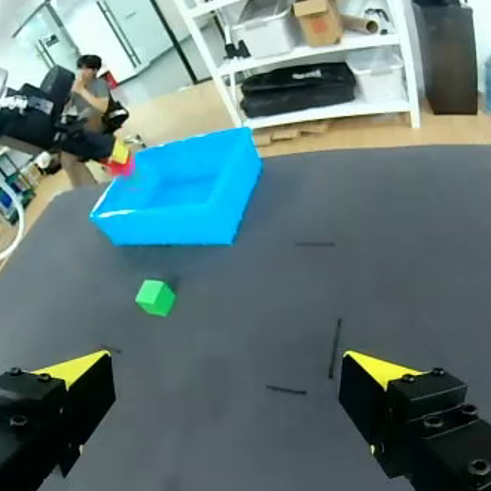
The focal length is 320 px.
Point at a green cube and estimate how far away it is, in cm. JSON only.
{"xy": [156, 296], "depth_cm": 34.5}
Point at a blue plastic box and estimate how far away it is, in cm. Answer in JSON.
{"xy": [186, 192], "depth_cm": 51.1}
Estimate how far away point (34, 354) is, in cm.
39.8
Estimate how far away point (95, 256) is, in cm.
50.0
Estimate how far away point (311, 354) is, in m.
0.265
